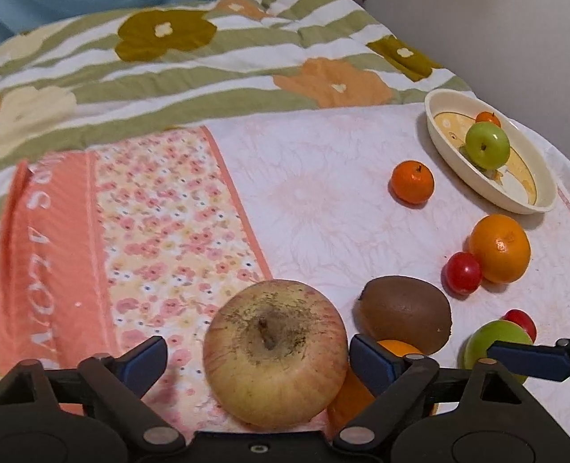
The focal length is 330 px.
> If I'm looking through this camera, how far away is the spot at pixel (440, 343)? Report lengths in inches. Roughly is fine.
~7 inches.
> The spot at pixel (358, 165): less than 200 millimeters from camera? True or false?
False.
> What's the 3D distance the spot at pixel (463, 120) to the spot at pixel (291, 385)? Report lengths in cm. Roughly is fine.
~41 centimeters.
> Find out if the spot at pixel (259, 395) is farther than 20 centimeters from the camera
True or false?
False.
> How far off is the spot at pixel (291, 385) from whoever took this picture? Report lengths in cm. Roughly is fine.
~13 centimeters.
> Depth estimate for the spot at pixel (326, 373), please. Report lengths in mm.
~134 millimeters.
